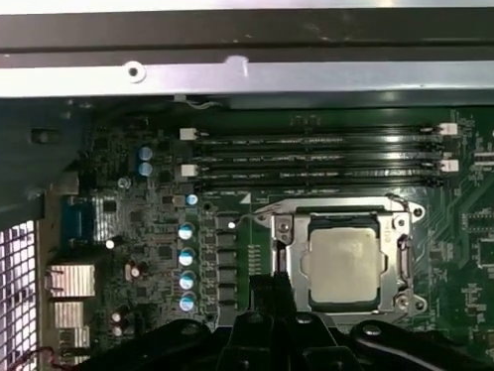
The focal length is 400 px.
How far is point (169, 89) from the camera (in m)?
0.087
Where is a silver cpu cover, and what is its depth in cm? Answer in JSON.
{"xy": [342, 247], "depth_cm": 22.7}
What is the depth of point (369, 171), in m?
0.235
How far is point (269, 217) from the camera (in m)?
0.234
